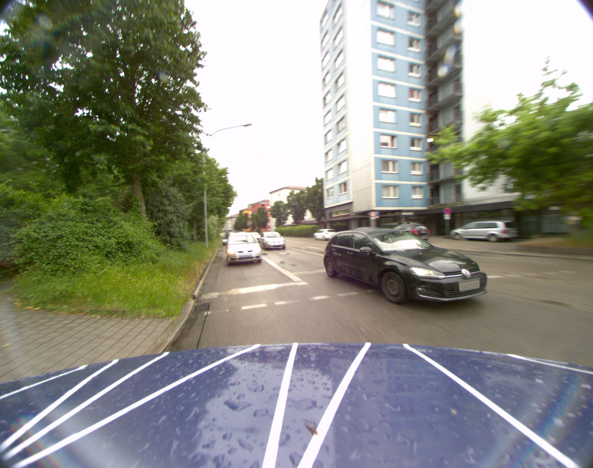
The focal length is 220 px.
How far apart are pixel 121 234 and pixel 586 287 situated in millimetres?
11589

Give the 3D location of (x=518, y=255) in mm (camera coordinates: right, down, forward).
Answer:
(11332, 1127, 10978)

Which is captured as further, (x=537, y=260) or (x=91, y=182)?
(x=537, y=260)

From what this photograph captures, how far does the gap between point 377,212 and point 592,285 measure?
59.5 feet

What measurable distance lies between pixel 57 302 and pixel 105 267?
1278mm

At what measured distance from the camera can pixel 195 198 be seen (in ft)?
53.3

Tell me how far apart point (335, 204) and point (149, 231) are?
84.2ft

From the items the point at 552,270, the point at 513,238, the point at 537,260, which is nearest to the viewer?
the point at 552,270

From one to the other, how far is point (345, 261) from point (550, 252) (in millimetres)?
12258

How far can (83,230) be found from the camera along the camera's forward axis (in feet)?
17.1

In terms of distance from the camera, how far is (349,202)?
2677 cm

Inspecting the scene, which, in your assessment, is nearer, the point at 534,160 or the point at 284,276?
the point at 284,276

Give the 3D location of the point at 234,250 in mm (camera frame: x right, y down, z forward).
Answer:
(-2891, 785, 10030)

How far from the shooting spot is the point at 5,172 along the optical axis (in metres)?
16.1

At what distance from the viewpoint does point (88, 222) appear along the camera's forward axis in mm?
5662

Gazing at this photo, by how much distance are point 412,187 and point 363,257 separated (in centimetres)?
2327

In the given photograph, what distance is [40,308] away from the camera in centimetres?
383

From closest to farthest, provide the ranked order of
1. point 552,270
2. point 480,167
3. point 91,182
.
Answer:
point 552,270
point 91,182
point 480,167

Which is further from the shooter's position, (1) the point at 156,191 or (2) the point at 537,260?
(2) the point at 537,260

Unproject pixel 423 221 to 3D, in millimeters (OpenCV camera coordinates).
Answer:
(14992, -1452, 25376)

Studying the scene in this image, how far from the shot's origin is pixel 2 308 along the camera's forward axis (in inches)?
156

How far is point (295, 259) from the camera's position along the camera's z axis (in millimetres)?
11659

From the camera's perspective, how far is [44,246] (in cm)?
474
